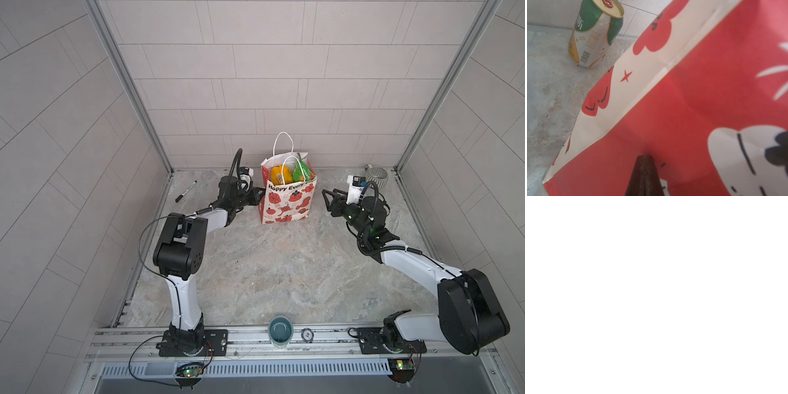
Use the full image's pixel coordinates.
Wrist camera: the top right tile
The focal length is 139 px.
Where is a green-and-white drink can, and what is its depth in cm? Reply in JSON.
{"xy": [594, 28], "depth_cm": 20.4}
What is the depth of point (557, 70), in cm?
23.2
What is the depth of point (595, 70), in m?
0.277
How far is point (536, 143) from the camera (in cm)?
17.1
